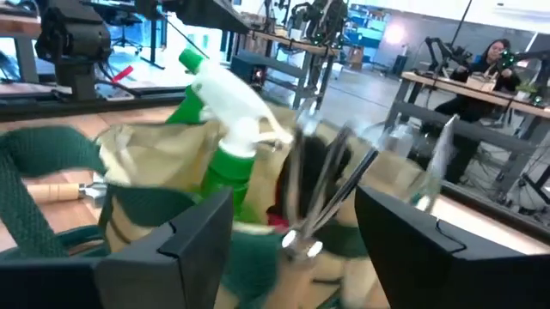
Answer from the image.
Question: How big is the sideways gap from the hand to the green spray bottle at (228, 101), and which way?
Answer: It comes to 0.040 meters to the left.

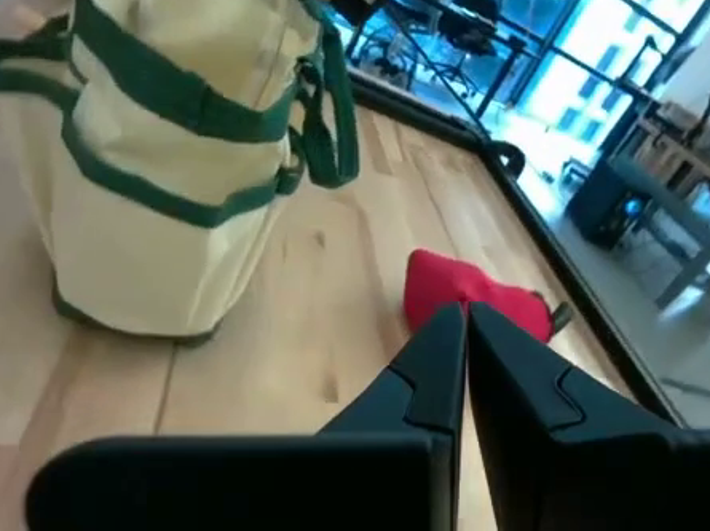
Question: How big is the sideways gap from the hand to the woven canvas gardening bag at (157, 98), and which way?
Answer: It comes to 0.101 meters to the left.

